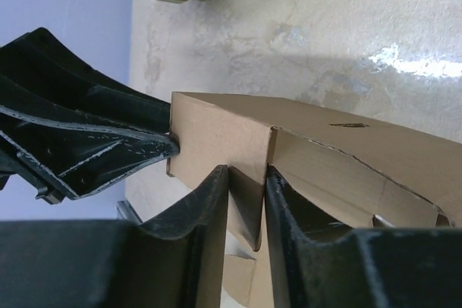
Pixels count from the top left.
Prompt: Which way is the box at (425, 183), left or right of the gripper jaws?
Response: Right

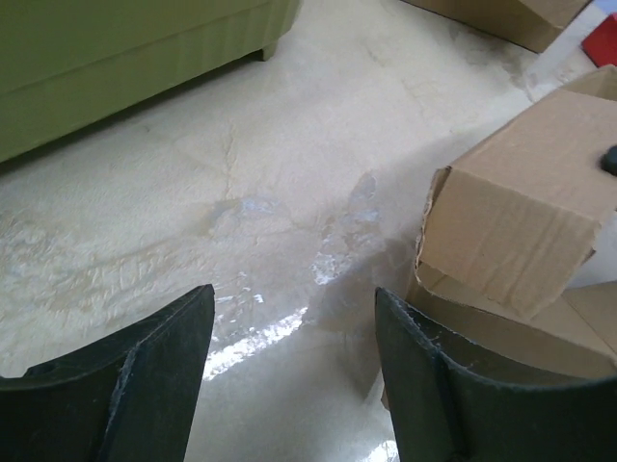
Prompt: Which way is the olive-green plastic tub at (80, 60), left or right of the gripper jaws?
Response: Left

